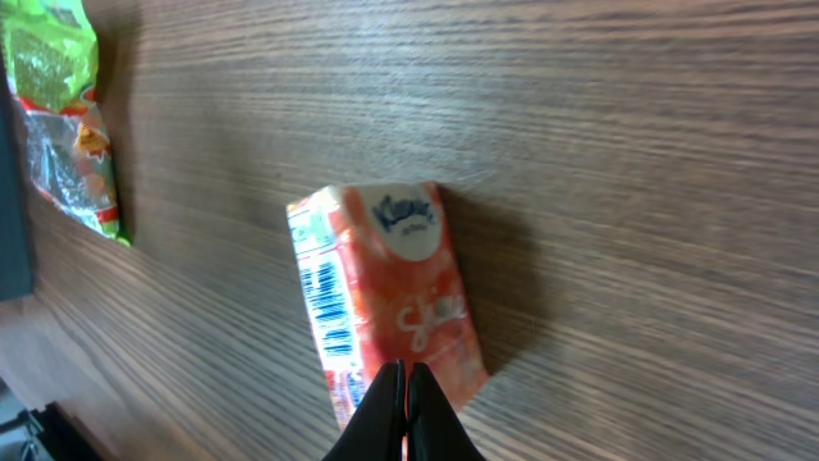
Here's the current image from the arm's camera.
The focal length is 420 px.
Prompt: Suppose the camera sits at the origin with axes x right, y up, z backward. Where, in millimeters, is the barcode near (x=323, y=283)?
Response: (-22, -14, -110)

